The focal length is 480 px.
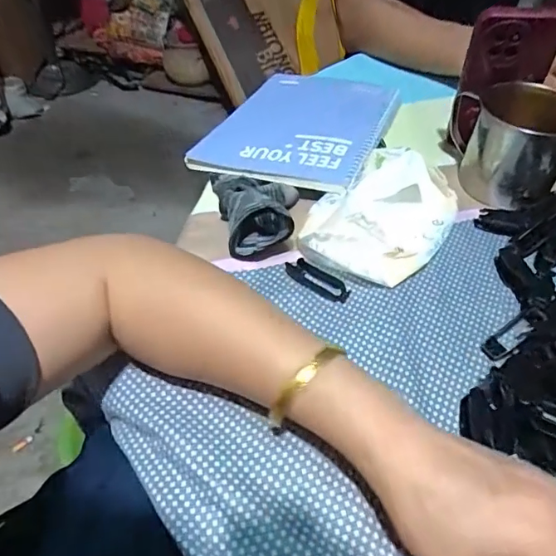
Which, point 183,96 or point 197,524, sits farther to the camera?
point 183,96

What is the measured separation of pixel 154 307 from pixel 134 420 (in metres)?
0.081

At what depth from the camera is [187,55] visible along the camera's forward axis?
8.596 ft

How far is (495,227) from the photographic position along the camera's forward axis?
435 millimetres

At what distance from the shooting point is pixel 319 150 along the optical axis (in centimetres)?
48.2

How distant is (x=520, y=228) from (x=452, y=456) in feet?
0.899

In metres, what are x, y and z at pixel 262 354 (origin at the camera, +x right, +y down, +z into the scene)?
(-0.009, 0.045, 0.291)

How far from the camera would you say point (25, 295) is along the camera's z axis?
296 millimetres

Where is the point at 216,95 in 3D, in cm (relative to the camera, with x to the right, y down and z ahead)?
(-34.4, -101.9, 268.7)

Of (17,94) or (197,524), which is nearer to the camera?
(197,524)

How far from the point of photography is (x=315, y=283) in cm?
39.1

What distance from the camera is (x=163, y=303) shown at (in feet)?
0.985

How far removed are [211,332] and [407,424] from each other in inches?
4.90

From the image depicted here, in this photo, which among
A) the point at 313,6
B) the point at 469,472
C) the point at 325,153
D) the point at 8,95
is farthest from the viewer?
the point at 8,95

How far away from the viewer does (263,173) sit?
1.546 ft

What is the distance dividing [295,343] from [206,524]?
4.35 inches

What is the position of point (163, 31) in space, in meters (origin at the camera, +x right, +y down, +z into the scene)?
(-0.621, -1.337, 2.600)

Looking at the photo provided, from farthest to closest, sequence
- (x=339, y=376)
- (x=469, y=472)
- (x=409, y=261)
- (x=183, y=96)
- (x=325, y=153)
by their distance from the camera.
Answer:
1. (x=183, y=96)
2. (x=325, y=153)
3. (x=409, y=261)
4. (x=339, y=376)
5. (x=469, y=472)

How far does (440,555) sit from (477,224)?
308 millimetres

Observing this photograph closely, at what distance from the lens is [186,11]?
97.84 inches

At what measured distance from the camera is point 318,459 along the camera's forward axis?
0.296 meters

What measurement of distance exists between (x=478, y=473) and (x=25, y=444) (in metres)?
1.197

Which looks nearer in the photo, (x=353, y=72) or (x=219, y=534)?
(x=219, y=534)
